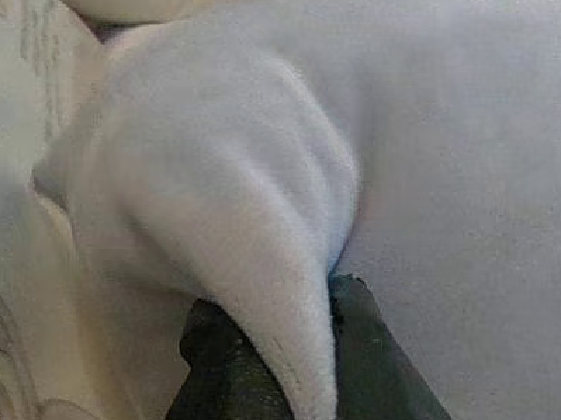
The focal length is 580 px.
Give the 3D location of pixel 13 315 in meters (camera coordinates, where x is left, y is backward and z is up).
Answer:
(0.094, -0.193, -0.037)

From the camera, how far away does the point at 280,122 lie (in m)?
0.098

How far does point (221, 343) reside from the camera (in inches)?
2.69

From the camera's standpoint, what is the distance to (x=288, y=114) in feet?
0.335

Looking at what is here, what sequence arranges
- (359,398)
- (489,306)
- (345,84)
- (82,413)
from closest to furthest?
(359,398) → (489,306) → (345,84) → (82,413)

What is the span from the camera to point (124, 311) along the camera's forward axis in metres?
0.114

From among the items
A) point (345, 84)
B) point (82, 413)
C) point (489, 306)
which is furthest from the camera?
point (82, 413)

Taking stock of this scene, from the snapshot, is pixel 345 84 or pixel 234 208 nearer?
pixel 234 208

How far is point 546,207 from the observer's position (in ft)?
0.359

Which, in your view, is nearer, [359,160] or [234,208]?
[234,208]

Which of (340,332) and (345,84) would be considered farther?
(345,84)

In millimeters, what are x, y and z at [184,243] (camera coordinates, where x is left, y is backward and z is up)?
(13, -80, -5)

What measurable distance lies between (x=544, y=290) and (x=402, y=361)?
4.4 centimetres

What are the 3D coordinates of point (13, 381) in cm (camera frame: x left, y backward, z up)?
(8.5, -17.3, -5.4)

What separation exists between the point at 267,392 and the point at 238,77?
0.066 metres

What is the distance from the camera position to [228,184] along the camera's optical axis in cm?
8.1

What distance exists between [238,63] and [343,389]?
0.243 ft

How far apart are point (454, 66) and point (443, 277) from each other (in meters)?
0.054

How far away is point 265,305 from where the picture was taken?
69mm

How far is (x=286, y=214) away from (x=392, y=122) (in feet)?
0.166

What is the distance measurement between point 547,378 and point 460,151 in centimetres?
4.7

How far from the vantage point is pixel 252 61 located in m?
0.118

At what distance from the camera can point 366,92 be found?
12.3cm
